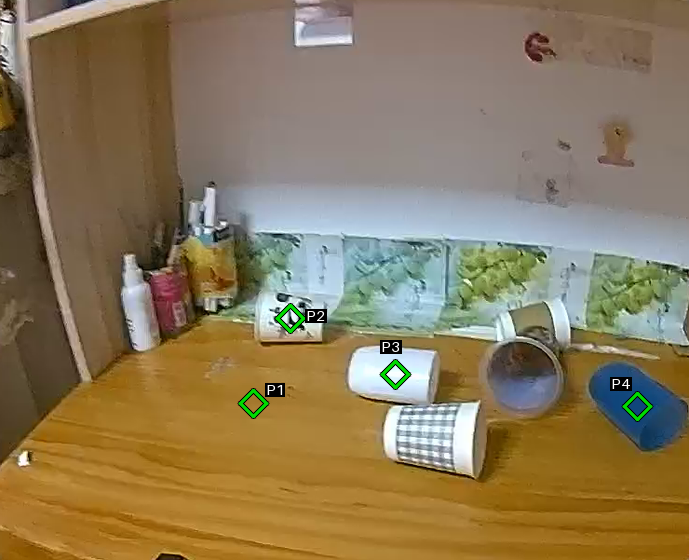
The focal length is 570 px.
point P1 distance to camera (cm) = 62
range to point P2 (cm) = 72
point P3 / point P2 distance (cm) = 19
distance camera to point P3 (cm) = 58
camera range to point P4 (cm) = 50
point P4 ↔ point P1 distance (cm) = 41
